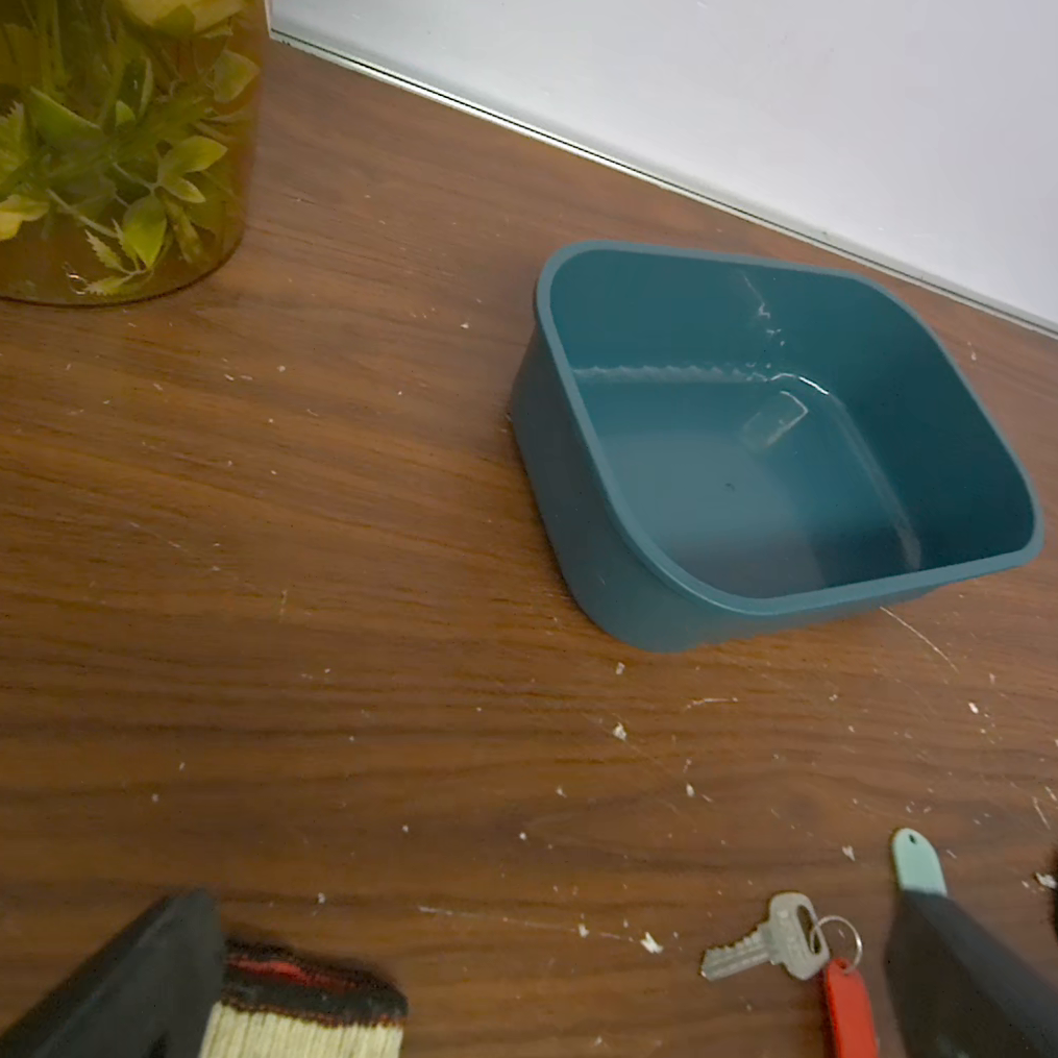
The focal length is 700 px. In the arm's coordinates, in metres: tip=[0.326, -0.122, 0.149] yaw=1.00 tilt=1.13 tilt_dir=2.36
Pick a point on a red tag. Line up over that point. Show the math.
Red tag: pixel (854, 1044)
Going straight down, the gripper lands at: (351, 975)
Gap right in the image: about 0.170 m
Gap up in the image: about -0.015 m
Image right, in the arm's axes = (cos(yaw), sin(yaw)) = (cos(1.00), sin(1.00)) = (0.540, 0.841)
Image up, in the arm's axes = (-sin(yaw), cos(yaw)) = (-0.841, 0.540)
Move = gap right * image right + gap up * image up = 0.170 * (0.540, 0.841) + (-0.015) * (-0.841, 0.540) = (0.104, 0.135) m
Target = tip + move = (0.326, -0.122) + (0.104, 0.135) = (0.430, 0.013) m
Distance to move = sqrt(0.104^2 + 0.135^2) = 0.170 m
Lined up already (within 0.02 m)? 0.170 >= 0.02, so no
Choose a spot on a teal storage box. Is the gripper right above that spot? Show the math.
Teal storage box: pixel (770, 463)
Going straight down, the gripper lands at: (351, 975)
Gap right in the image: about 0.191 m
Gap up in the image: about 0.221 m
Image right, in the arm's axes = (cos(yaw), sin(yaw)) = (cos(1.00), sin(1.00)) = (0.540, 0.841)
Image up, in the arm's axes = (-sin(yaw), cos(yaw)) = (-0.841, 0.540)
Move = gap right * image right + gap up * image up = 0.191 * (0.540, 0.841) + 0.221 * (-0.841, 0.540) = (-0.083, 0.280) m
Target = tip + move = (0.326, -0.122) + (-0.083, 0.280) = (0.243, 0.158) m
Distance to move = sqrt((-0.083)^2 + 0.280^2) = 0.292 m
Lined up (within 0.02 m)? 0.292 >= 0.02, so no
